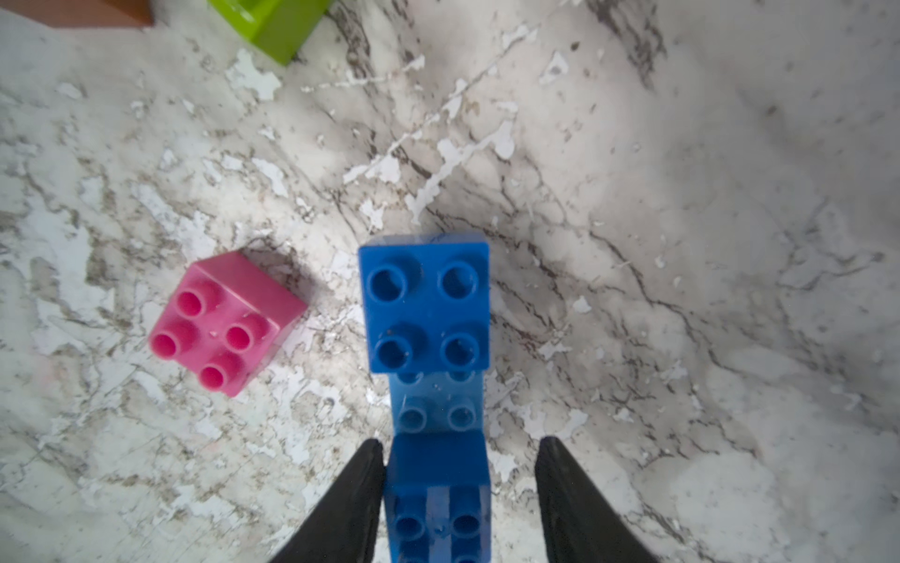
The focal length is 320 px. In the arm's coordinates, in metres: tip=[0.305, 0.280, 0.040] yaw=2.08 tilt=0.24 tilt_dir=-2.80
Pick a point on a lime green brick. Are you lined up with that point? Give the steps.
Lime green brick: pixel (276, 24)
Spot straight below the gripper: (454, 460)
Offset right in the picture ≈ -0.048 m
Offset up in the picture ≈ 0.113 m
Picture right, in the arm's axes = (cos(yaw), sin(yaw)) = (cos(2.08), sin(2.08)) = (-0.487, 0.873)
Picture up, in the arm's axes = (-sin(yaw), cos(yaw)) = (-0.873, -0.487)
Move = offset right × picture right + offset up × picture up = -0.048 × (-0.487, 0.873) + 0.113 × (-0.873, -0.487) = (-0.075, -0.097) m
Target = tip + move = (0.305, 0.280) + (-0.075, -0.097) = (0.230, 0.183) m
Distance to move = √((-0.075)² + (-0.097)²) = 0.123 m
Lined up (within 0.02 m)? 0.123 ≥ 0.02, so no
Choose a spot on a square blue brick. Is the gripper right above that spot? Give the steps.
Square blue brick: pixel (426, 276)
Spot straight below the gripper: (454, 460)
Offset right in the picture ≈ -0.008 m
Offset up in the picture ≈ 0.054 m
Picture right, in the arm's axes = (cos(yaw), sin(yaw)) = (cos(2.08), sin(2.08)) = (-0.487, 0.873)
Picture up, in the arm's axes = (-sin(yaw), cos(yaw)) = (-0.873, -0.487)
Move = offset right × picture right + offset up × picture up = -0.008 × (-0.487, 0.873) + 0.054 × (-0.873, -0.487) = (-0.043, -0.033) m
Target = tip + move = (0.305, 0.280) + (-0.043, -0.033) = (0.262, 0.247) m
Distance to move = √((-0.043)² + (-0.033)²) = 0.054 m
Lined up (within 0.02 m)? 0.054 ≥ 0.02, so no
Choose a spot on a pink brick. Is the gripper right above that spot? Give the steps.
Pink brick: pixel (229, 317)
Spot straight below the gripper: (454, 460)
Offset right in the picture ≈ -0.071 m
Offset up in the picture ≈ 0.037 m
Picture right, in the arm's axes = (cos(yaw), sin(yaw)) = (cos(2.08), sin(2.08)) = (-0.487, 0.873)
Picture up, in the arm's axes = (-sin(yaw), cos(yaw)) = (-0.873, -0.487)
Move = offset right × picture right + offset up × picture up = -0.071 × (-0.487, 0.873) + 0.037 × (-0.873, -0.487) = (0.002, -0.080) m
Target = tip + move = (0.305, 0.280) + (0.002, -0.080) = (0.307, 0.200) m
Distance to move = √(0.002² + (-0.080)²) = 0.080 m
Lined up (within 0.02 m)? 0.080 ≥ 0.02, so no
